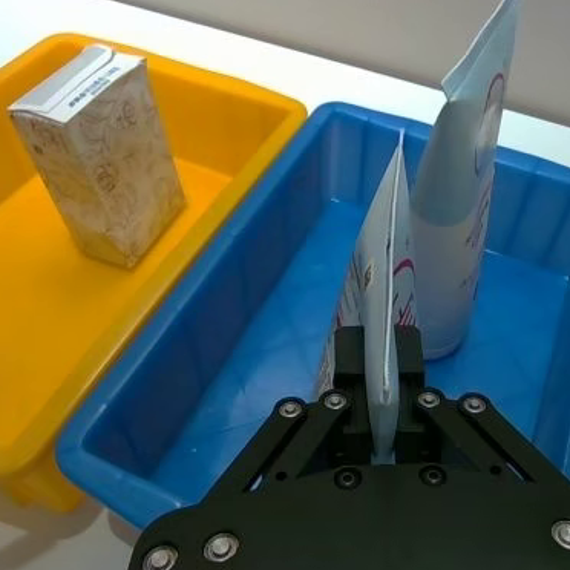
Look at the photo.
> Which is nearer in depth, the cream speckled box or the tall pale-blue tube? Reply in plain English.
The closer one is the tall pale-blue tube.
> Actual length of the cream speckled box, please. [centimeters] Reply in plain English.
Estimated 10.6 cm.
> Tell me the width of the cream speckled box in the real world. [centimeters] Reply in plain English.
Approximately 6.5 cm.
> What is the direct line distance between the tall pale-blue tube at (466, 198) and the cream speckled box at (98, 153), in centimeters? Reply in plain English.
About 17.7 cm apart.
